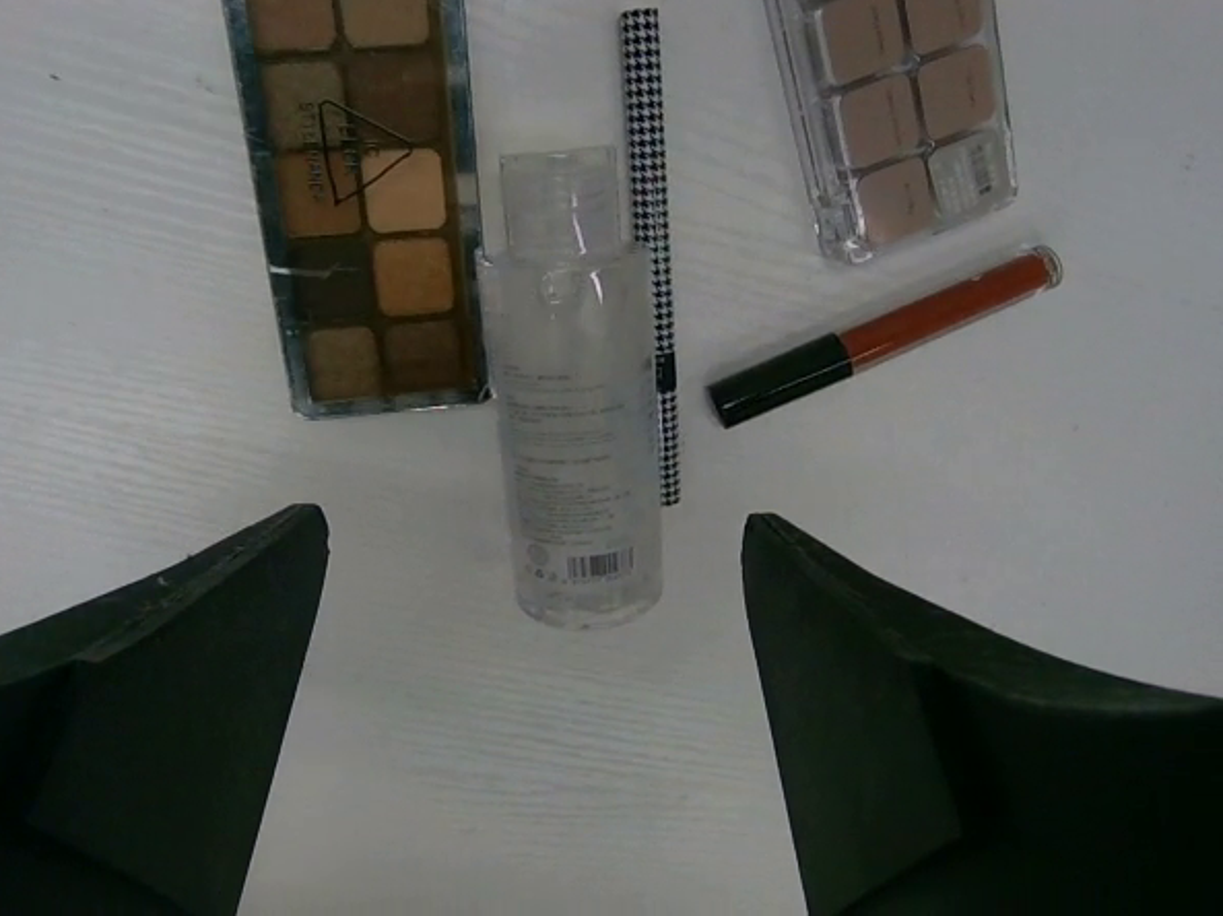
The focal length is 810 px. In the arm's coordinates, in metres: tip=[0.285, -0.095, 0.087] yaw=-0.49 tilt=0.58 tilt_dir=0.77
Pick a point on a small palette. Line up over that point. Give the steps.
Small palette: pixel (881, 9)
Going straight down, the gripper lands at: (495, 437)
Error right in the image ~ 0.096 m
Error up in the image ~ 0.099 m
Image right, in the arm's axes = (cos(yaw), sin(yaw)) = (cos(-0.49), sin(-0.49)) = (0.882, -0.471)
Image up, in the arm's axes = (-sin(yaw), cos(yaw)) = (0.471, 0.882)
Move = error right * image right + error up * image up = 0.096 * (0.882, -0.471) + 0.099 * (0.471, 0.882) = (0.131, 0.042) m
New position = tip + move = (0.285, -0.095) + (0.131, 0.042) = (0.416, -0.053) m
Distance to move = sqrt(0.131**2 + 0.042**2) = 0.138 m
Lined up to begin with (within 0.02 m)? 0.138 >= 0.02, so no
